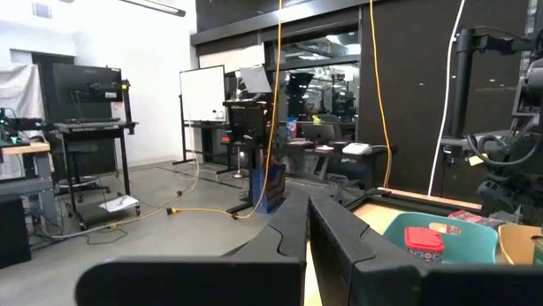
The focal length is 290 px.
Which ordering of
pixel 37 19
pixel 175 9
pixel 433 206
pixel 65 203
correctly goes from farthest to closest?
pixel 175 9 > pixel 37 19 > pixel 65 203 > pixel 433 206

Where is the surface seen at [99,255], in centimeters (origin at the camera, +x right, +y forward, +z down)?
(-143.3, 237.0, 85.1)

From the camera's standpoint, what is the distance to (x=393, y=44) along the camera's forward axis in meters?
2.806

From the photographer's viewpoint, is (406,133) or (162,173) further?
(162,173)

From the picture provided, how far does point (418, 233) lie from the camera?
42.1cm

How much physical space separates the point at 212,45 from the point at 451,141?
15.874 ft

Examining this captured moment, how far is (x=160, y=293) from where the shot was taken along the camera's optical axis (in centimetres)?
3.5

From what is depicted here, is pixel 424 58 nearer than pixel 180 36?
Yes

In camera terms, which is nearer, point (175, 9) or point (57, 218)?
point (57, 218)

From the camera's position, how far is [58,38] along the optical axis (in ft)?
13.755

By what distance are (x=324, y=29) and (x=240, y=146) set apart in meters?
1.953

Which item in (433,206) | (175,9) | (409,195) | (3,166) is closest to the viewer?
(433,206)

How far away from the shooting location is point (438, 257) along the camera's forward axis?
0.382 metres

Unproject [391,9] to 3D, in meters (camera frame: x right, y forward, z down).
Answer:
(1.188, 2.812, -1.425)

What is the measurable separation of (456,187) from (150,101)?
197.45 inches

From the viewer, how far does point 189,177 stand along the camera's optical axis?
488.0cm

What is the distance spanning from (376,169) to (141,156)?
4.113 m

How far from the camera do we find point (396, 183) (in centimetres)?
281.3

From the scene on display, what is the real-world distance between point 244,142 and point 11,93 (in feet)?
10.171

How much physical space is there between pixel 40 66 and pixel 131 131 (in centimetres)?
162.7

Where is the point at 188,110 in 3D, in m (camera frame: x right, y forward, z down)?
(-1.427, 4.954, -0.726)

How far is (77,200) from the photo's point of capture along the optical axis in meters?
3.533

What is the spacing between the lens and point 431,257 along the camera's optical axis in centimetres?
38.5
